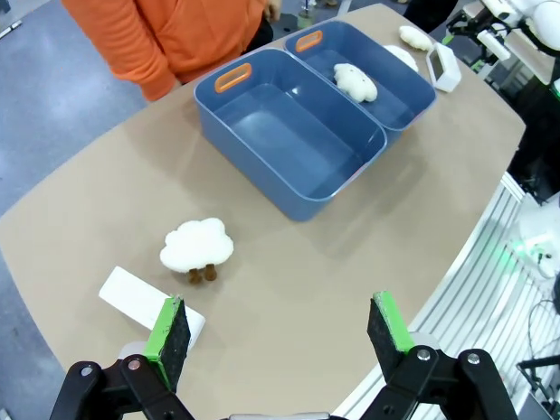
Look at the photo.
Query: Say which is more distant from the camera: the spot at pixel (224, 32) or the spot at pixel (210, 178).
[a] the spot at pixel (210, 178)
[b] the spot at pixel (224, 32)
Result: b
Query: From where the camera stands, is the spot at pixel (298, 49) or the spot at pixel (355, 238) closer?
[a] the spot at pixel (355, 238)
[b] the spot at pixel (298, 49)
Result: a
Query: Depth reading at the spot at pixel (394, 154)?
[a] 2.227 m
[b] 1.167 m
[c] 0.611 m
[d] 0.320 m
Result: c
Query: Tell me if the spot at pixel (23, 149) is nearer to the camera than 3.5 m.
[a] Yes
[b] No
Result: a
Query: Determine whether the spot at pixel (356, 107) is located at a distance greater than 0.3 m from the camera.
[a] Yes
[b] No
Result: a
